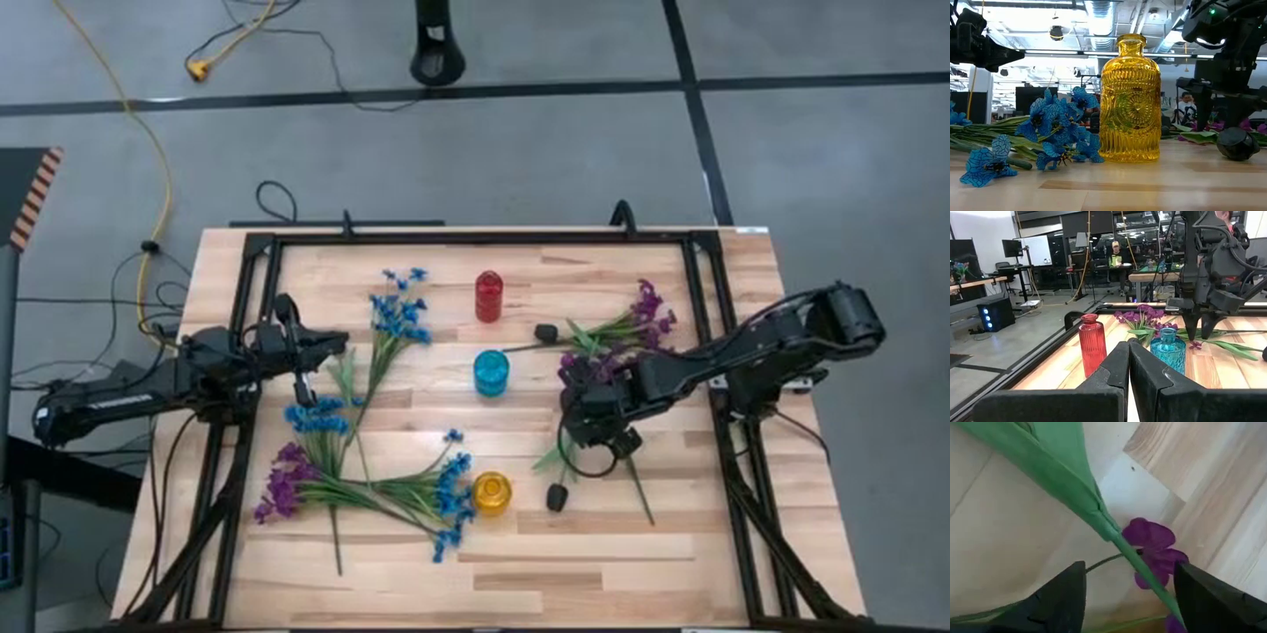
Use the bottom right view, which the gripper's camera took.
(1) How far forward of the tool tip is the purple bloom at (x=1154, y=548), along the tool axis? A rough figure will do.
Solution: 0.02 m
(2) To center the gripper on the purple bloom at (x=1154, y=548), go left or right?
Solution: right
